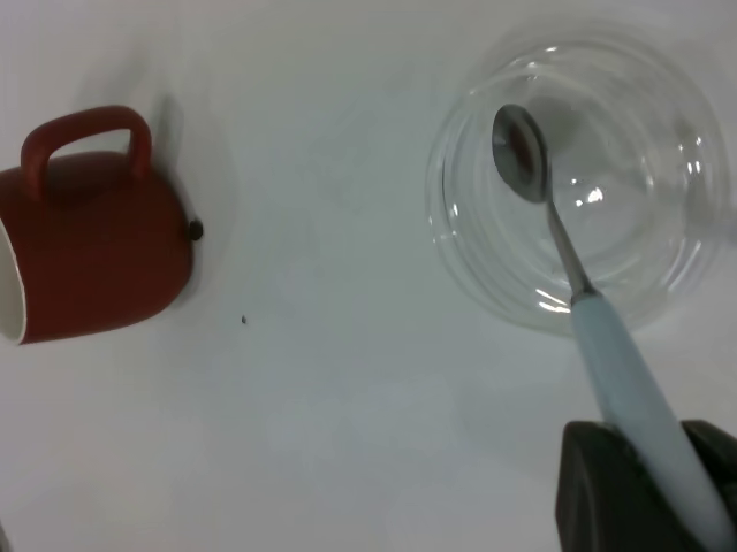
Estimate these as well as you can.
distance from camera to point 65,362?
21.6 in.
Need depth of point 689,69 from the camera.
7.1 in.
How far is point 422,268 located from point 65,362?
15.4 in.
